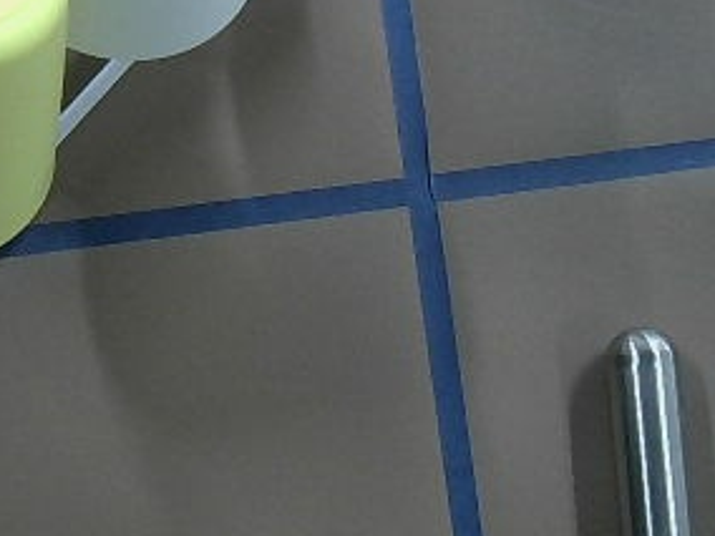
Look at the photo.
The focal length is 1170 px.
Measure how far the spot at pixel [44, 230] and the spot at pixel [610, 348] are from each other. Use mm. Answer in a sentence. From the spot at pixel [44, 230] to the spot at pixel [610, 348] it is 194 mm.
Judging from the image, how far is the spot at pixel [472, 184] from the spot at pixel [469, 464]? Use mm. Answer in a sentence. From the spot at pixel [472, 184] to the spot at pixel [469, 464] it is 94 mm.
camera to the spot at pixel [469, 464] distance pls
Use mm. Answer in a sentence. The picture puts the spot at pixel [469, 464] at a depth of 389 mm.
Estimate how far the spot at pixel [429, 522] lies from the spot at pixel [318, 343] in the physical scene. Use mm. Answer in a sentence. distance from the spot at pixel [318, 343] to the spot at pixel [429, 522] is roughly 70 mm
What's the distance to the spot at pixel [429, 522] from the camera position? Use mm. Answer in a sentence. The distance between the lens and the spot at pixel [429, 522] is 387 mm.
